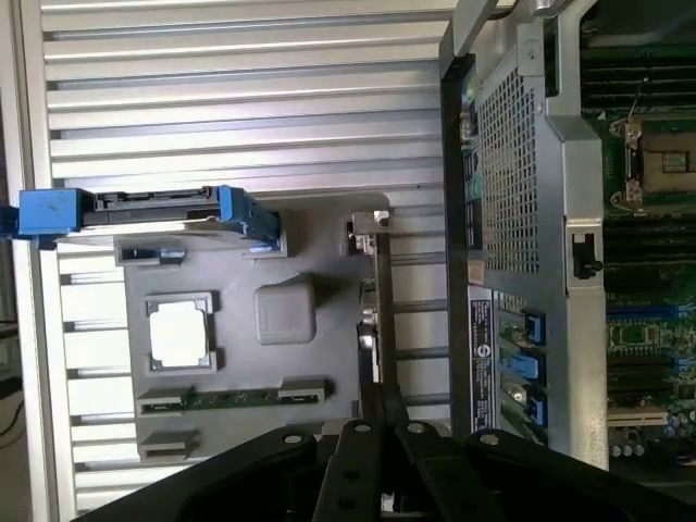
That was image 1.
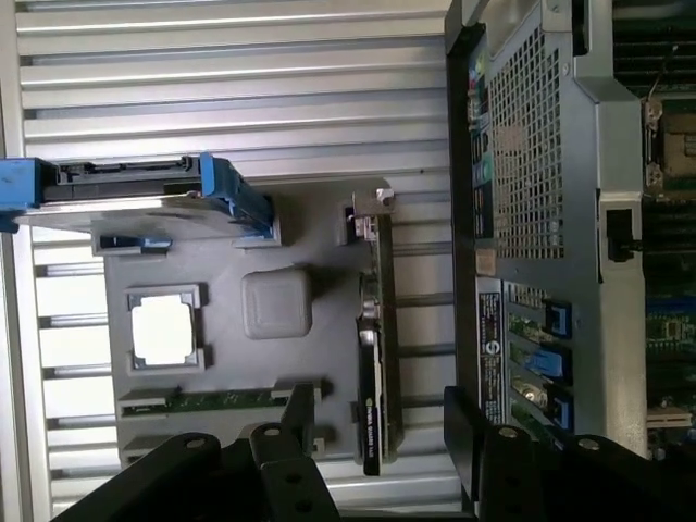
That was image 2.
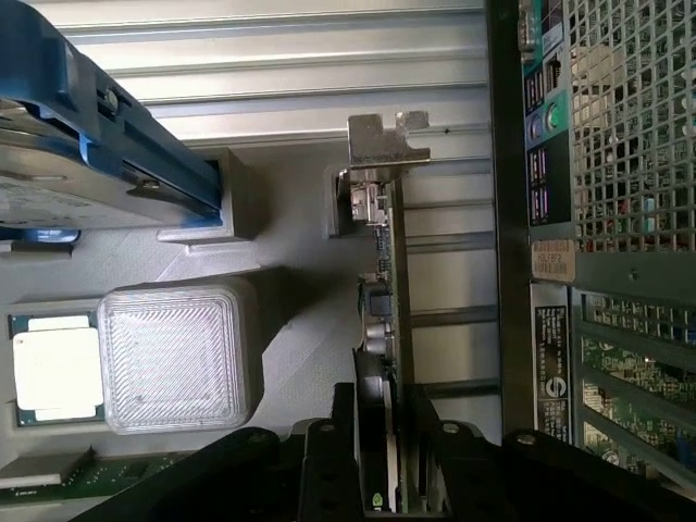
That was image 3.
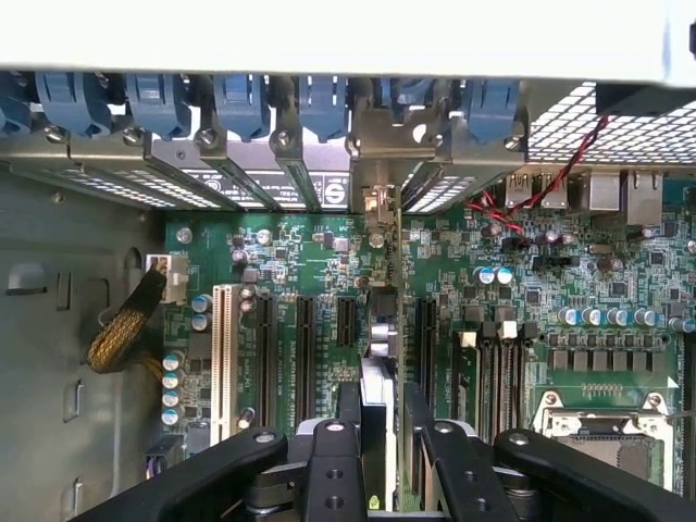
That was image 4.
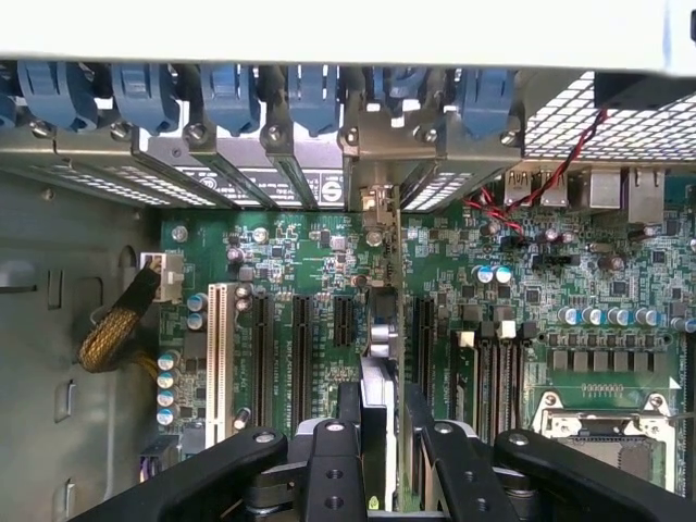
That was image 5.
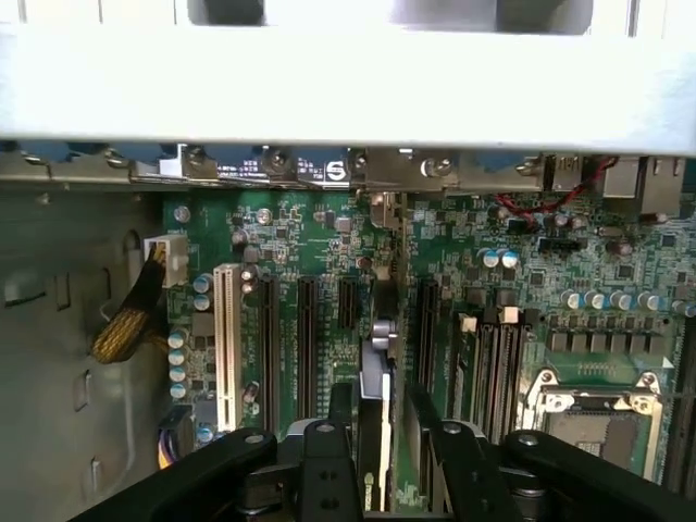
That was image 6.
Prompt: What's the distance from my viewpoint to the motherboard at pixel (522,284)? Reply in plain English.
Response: From the viewpoint of this photo, the motherboard at pixel (522,284) is 0.221 m away.

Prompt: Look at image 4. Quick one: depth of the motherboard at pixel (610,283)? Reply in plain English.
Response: The motherboard at pixel (610,283) sits 0.224 m from the camera.

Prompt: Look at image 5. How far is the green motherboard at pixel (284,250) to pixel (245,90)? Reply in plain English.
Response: The Euclidean distance from the green motherboard at pixel (284,250) to pixel (245,90) measures 0.128 m.

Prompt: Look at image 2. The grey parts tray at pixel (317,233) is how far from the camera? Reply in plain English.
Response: The grey parts tray at pixel (317,233) lies at roughly 0.320 m from the camera.

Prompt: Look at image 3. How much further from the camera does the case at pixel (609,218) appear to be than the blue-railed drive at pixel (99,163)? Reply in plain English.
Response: The range offset of the case at pixel (609,218) beyond the blue-railed drive at pixel (99,163) is 0.056 m.

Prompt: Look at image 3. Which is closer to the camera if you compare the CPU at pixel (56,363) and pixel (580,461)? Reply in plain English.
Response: Of the CPU at pixel (56,363) and pixel (580,461), the shallower in depth is pixel (580,461).

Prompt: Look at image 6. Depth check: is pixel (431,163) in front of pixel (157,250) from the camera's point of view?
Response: yes

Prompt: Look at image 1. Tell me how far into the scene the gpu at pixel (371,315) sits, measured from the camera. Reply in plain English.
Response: The gpu at pixel (371,315) appears at a camera distance of 0.277 m.

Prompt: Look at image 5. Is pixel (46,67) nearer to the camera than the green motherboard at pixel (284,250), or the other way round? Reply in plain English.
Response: The green motherboard at pixel (284,250) and pixel (46,67) differ in depth, and the closer of them is pixel (46,67).

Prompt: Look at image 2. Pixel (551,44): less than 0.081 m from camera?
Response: no

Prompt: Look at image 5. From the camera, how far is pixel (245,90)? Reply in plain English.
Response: As far as I can tell, pixel (245,90) is 0.097 m from the camera.

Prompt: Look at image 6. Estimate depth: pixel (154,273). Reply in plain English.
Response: In camera coordinates, pixel (154,273) has a depth of 0.175 m.

